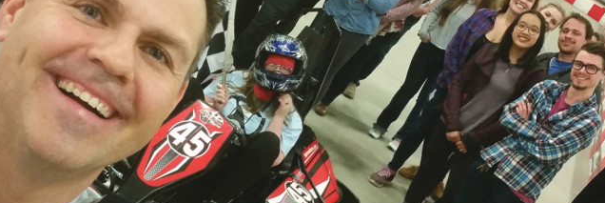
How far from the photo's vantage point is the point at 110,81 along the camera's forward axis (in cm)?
82

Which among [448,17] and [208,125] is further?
[448,17]

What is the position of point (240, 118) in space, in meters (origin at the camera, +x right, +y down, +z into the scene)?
(-0.30, 0.08, 3.24)

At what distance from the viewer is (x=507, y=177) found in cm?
337

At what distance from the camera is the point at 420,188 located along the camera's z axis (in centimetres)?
396

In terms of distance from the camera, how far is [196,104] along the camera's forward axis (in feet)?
9.43

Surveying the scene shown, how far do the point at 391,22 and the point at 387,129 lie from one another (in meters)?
1.00

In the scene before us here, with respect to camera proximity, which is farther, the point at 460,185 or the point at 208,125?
the point at 460,185

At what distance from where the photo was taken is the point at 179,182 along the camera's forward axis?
2663 mm

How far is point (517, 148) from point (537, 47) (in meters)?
0.68

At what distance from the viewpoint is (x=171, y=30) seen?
898 millimetres

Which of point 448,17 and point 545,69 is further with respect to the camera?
point 448,17

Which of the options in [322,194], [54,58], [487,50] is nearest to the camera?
[54,58]

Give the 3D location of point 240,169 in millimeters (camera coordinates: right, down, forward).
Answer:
(-271, 292, 2932)

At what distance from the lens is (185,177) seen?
8.76 feet

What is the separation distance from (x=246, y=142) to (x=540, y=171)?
4.76 ft

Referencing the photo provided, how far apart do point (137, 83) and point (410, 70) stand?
419 cm

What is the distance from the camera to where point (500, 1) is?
187 inches

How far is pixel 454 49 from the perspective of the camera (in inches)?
164

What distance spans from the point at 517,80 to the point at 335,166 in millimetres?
1362

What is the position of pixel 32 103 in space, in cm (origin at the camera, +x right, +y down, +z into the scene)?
(-32, 0, 80)

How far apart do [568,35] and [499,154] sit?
990 mm

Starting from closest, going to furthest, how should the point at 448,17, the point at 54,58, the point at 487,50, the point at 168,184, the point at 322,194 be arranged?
the point at 54,58
the point at 168,184
the point at 322,194
the point at 487,50
the point at 448,17
